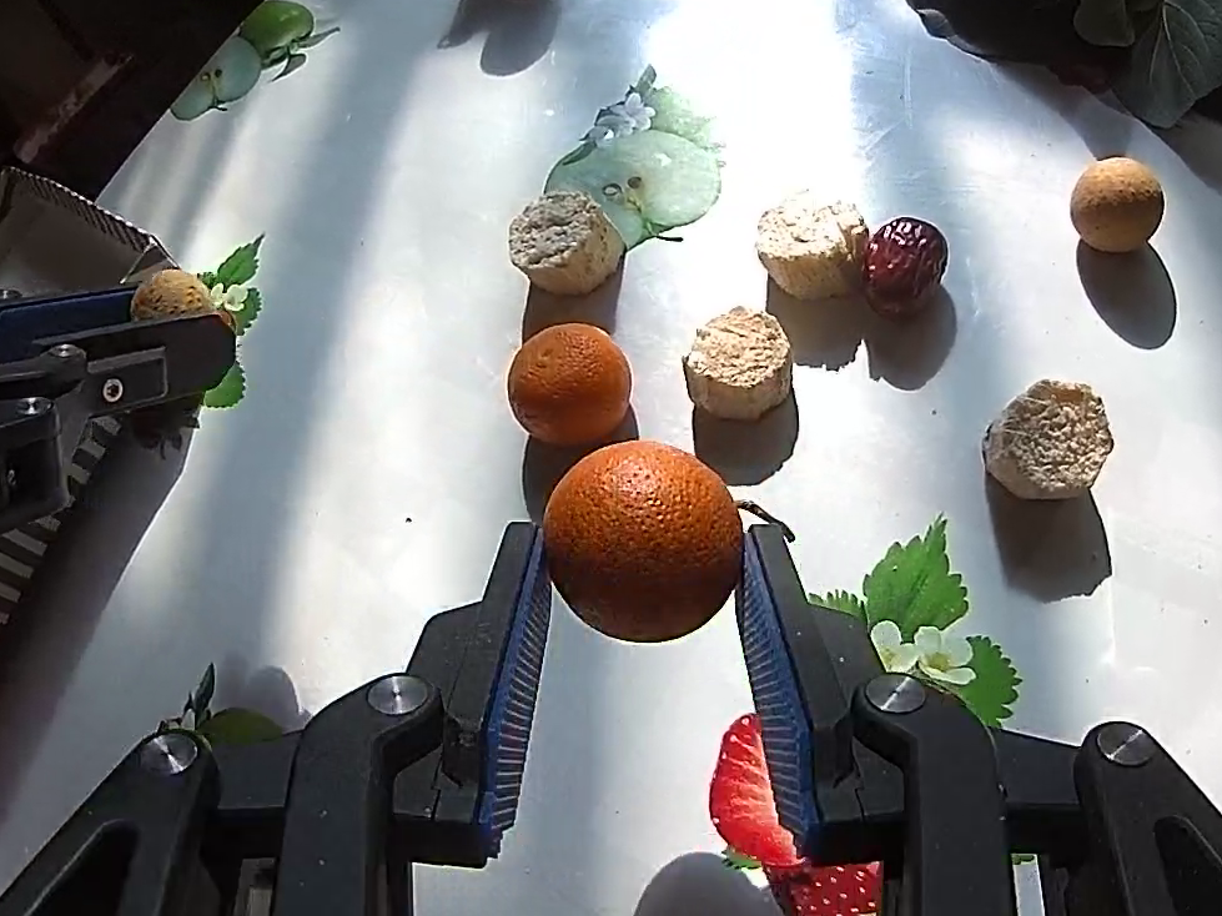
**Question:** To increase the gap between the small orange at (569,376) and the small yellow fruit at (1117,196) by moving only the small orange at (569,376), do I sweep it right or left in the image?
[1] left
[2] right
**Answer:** 1

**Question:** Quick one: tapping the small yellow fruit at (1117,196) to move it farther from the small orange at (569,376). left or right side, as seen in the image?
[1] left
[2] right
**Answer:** 1

